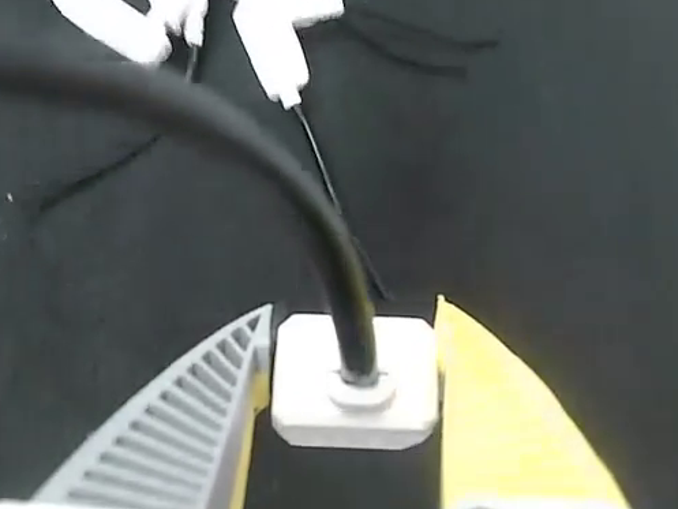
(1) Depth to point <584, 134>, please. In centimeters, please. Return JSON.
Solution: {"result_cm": 44.2}
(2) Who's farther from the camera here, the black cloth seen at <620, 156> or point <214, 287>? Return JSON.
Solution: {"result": "black cloth seen at <620, 156>"}
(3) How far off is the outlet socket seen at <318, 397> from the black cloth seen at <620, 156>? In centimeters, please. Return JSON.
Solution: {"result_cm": 41.0}
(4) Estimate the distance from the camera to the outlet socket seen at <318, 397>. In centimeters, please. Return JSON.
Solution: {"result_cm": 11.3}
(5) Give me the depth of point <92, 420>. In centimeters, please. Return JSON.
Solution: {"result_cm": 29.9}
